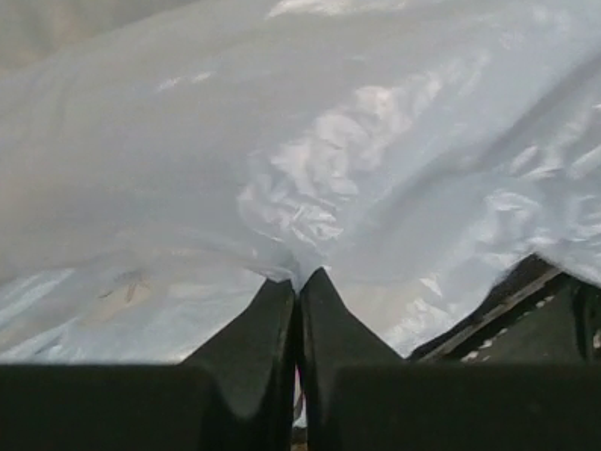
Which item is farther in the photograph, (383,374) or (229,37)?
(229,37)

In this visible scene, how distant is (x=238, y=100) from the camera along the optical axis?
0.18 metres

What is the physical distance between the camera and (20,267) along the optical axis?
0.19 meters

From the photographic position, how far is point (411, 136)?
0.19 meters

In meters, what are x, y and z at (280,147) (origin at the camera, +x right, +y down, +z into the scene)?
(-0.006, -0.022, 0.184)

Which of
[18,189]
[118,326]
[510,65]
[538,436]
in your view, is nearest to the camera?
[538,436]

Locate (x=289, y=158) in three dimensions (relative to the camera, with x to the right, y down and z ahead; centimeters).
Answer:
(-0.3, -1.9, 18.5)

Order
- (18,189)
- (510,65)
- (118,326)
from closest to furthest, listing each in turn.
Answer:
1. (18,189)
2. (510,65)
3. (118,326)

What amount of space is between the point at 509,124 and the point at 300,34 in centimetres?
7.8

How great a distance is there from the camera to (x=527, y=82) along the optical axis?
0.683 feet

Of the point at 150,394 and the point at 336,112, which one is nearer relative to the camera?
the point at 150,394

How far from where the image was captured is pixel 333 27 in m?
0.19

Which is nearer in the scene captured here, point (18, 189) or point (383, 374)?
point (383, 374)

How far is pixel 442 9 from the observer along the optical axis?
0.632ft

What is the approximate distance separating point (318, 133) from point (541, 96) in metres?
0.09

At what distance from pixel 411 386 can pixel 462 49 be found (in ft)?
0.57

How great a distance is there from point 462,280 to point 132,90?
0.423 feet

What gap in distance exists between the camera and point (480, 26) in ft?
0.63

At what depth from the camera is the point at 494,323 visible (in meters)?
0.39

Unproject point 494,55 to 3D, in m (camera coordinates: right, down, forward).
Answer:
(0.060, -0.053, 0.197)

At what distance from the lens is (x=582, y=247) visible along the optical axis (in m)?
0.25

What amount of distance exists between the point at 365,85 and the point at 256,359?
0.12m

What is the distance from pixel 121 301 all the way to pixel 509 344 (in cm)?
25.6
